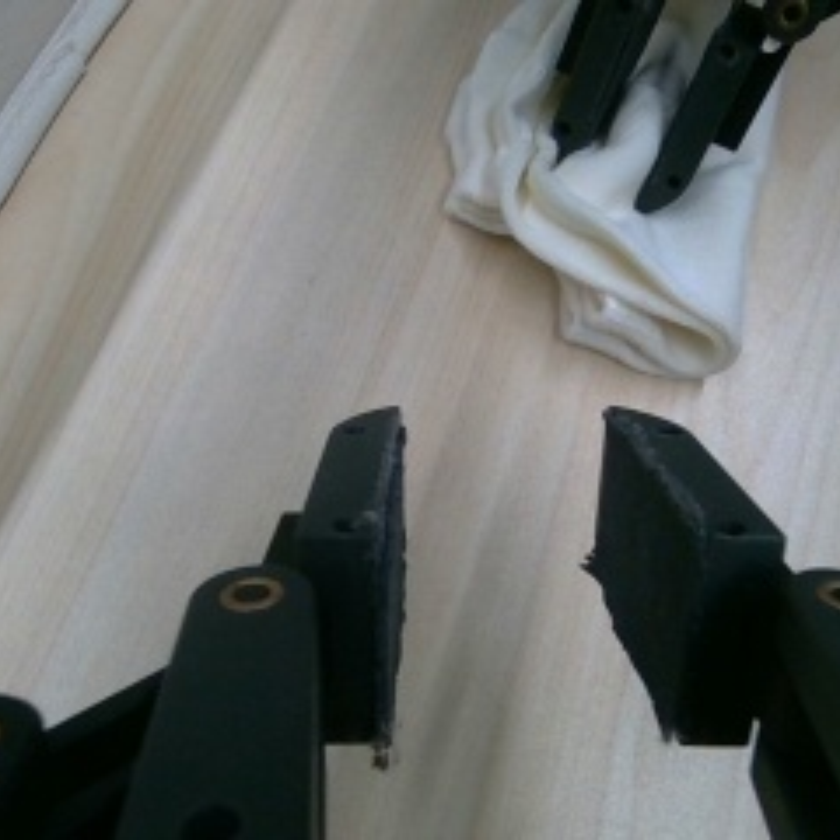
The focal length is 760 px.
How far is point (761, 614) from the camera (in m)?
0.074
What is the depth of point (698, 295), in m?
0.154
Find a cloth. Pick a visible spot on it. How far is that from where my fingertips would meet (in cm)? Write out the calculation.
Where the fingertips would meet: at (502, 470), depth ≈ 11.4 cm
Cloth: at (652, 271), depth ≈ 15.3 cm
Forward = object depth - fingertip depth = 15.3 - 11.4 = 3.9 cm
Right of the fingertips ≈ 3.4 cm
Down from the fingertips ≈ -3.7 cm
Distance = √(forward² + right² + down²) = √(3.9² + 3.4² + (-3.7)²) = 6.4 cm
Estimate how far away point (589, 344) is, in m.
0.167
